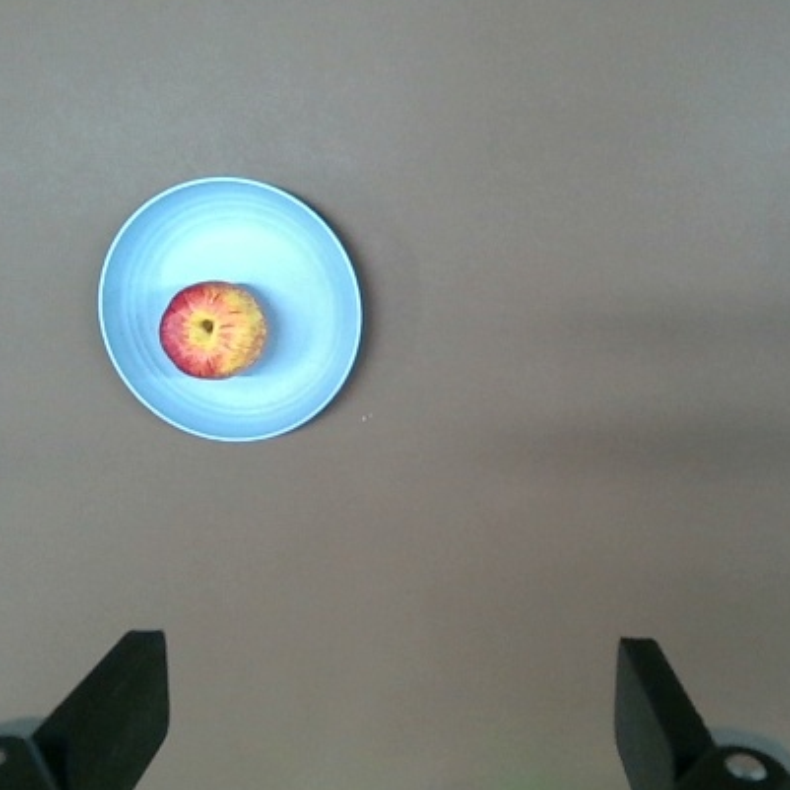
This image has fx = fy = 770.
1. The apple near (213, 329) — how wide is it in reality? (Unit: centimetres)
7.3 cm.
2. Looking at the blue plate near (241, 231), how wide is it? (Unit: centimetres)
19.9 cm.
